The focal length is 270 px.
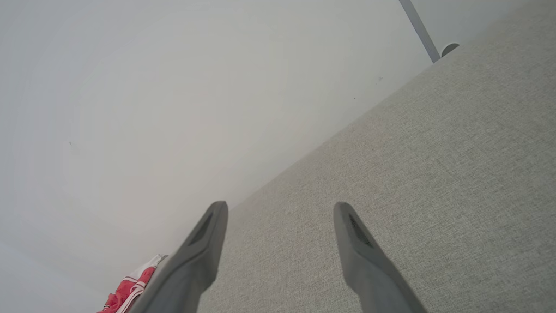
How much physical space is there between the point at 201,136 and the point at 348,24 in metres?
0.400

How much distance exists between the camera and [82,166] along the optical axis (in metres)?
0.715

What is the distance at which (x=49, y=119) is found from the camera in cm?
65.5

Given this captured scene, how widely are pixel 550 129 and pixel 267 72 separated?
48.1 cm

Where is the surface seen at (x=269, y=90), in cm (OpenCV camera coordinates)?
(-2.0, -14.3, 60.5)

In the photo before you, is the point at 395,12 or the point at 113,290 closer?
the point at 395,12

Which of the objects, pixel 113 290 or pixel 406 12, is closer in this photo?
pixel 406 12

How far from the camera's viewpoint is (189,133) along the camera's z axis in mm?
660

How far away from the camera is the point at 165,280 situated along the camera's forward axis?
68mm

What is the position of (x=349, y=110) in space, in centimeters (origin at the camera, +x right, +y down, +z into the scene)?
(16.1, -10.3, 61.9)

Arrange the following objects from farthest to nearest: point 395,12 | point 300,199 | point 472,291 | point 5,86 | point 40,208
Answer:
1. point 40,208
2. point 5,86
3. point 395,12
4. point 300,199
5. point 472,291

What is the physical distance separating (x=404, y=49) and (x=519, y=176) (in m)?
0.451

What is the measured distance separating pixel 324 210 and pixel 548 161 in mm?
185

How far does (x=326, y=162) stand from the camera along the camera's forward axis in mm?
373

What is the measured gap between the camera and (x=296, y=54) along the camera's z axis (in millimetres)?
569

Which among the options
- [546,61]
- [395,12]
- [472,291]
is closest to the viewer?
[472,291]

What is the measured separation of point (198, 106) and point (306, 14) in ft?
0.964

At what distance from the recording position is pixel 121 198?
0.760 meters

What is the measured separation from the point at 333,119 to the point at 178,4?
38.9 cm

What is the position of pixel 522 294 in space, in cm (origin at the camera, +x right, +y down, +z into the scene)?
(13.2, 7.4, 13.2)

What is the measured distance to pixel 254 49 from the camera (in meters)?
0.568

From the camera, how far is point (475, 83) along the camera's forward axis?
0.280 meters
